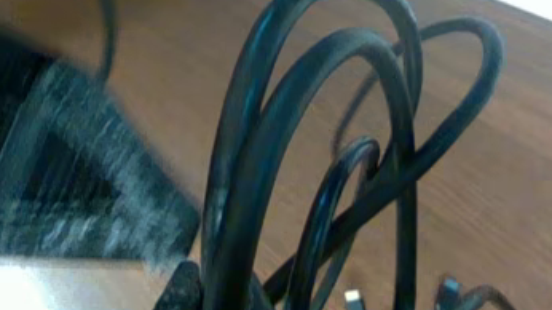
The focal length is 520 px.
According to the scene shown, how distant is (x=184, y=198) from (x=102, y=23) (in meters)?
0.695

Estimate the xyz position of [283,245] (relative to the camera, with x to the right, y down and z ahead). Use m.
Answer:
(0.005, 0.087, 0.521)

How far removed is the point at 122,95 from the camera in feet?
2.189

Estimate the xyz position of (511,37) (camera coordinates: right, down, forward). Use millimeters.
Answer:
(253, -128, 579)

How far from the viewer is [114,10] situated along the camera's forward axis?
75.7 centimetres

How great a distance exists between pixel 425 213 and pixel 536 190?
0.098m

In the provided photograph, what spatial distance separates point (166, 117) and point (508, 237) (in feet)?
1.267

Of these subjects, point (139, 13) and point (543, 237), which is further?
point (139, 13)

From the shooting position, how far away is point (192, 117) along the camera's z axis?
24.51 inches

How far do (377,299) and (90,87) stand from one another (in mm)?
390

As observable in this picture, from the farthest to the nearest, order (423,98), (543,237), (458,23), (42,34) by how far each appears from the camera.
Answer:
(42,34) → (458,23) → (423,98) → (543,237)

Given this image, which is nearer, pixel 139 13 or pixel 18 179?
pixel 18 179

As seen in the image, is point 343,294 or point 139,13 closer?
point 343,294

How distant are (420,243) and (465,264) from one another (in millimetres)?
40

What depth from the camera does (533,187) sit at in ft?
1.629

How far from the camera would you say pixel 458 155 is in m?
0.527

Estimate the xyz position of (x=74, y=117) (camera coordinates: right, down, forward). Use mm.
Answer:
(-59, -11, 145)

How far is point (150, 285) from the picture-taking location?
0.530 m

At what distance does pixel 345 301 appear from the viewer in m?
0.483

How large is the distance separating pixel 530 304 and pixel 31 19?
0.770 meters

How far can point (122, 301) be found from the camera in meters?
0.528

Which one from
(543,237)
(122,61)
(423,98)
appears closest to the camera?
(543,237)

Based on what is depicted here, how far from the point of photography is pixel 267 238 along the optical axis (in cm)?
52.7
